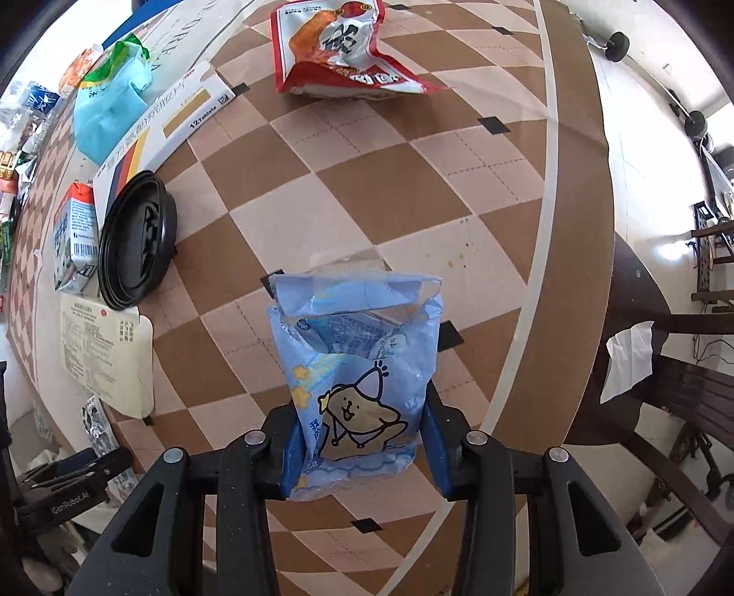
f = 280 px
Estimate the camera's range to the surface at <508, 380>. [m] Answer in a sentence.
The camera is 0.130 metres from the surface at <508, 380>.
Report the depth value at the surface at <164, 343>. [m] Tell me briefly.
Depth: 0.154 metres.
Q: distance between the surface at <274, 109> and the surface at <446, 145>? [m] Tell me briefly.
~0.111 metres
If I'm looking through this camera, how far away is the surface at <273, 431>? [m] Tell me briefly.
Maybe 0.078 metres.
